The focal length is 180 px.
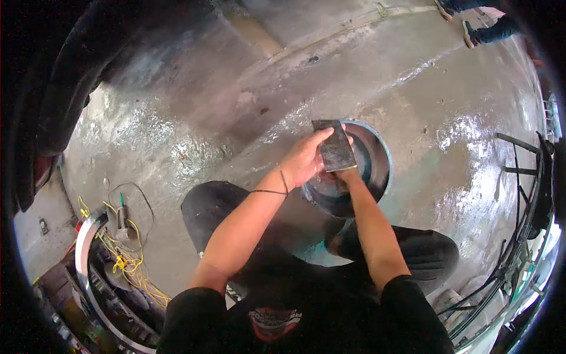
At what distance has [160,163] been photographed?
2.138 ft

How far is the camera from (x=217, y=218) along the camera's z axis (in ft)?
1.14

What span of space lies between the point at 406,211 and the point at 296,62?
2.799 feet

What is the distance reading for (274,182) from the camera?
0.35 metres

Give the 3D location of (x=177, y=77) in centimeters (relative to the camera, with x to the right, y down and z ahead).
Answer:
(-50.1, -46.0, 57.1)

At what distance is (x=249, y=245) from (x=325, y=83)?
1.982ft

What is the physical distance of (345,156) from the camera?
36.0cm

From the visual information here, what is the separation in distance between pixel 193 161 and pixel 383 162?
2.234 feet

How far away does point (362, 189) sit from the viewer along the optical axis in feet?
1.50

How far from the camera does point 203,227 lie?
1.127 feet

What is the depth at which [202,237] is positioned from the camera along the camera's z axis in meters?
0.35

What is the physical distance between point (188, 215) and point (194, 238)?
2.07 inches

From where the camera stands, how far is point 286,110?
0.62m

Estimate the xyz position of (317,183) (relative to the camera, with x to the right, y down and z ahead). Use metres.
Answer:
(0.080, -0.002, 0.602)

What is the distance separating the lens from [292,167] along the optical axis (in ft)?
1.10

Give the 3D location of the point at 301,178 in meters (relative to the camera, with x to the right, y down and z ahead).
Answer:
(0.016, -0.011, 0.367)
